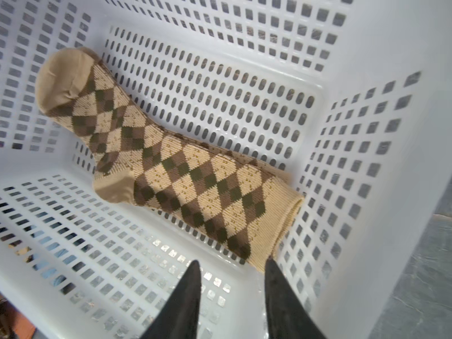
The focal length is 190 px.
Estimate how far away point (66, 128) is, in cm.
24.0
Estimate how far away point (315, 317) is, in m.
0.09
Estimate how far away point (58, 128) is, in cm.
23.3
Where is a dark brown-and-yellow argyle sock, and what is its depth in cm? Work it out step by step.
Location: (223, 191)
Edge pixels: (35, 86), (280, 240)
Apparent size = sqrt((280 - 35)^2 + (240 - 86)^2) = 289 px
Physical size: about 28.4 cm
Depth = focal length * physical size / apparent size = 190 * 28.4 / 289 = 18.7 cm
